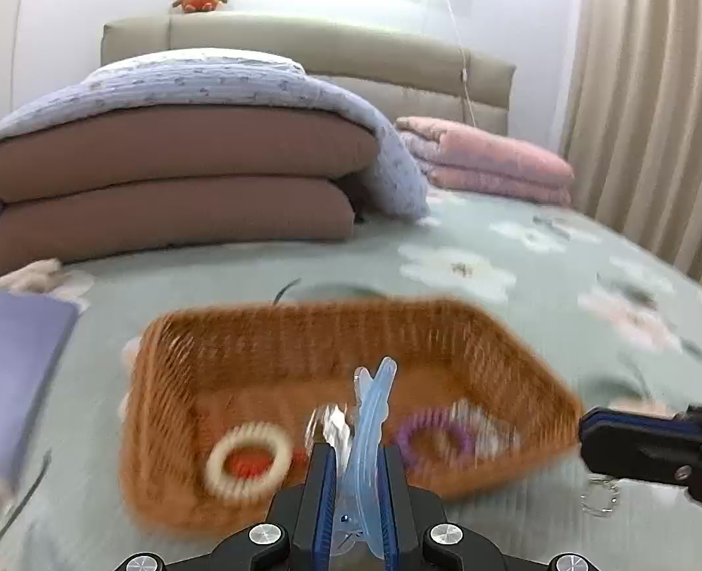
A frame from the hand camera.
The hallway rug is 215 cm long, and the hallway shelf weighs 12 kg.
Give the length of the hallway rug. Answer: The hallway rug is 215 cm long.
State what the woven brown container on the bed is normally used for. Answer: It is normally used for holding and storing small items.
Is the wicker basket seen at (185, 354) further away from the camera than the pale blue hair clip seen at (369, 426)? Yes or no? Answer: yes
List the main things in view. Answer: Basket, hair ties, hair clip, bed, folded bedding, curtain, gripper
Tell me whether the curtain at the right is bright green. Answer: No, the curtain is beige.
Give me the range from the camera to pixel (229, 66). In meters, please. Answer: 0.535m
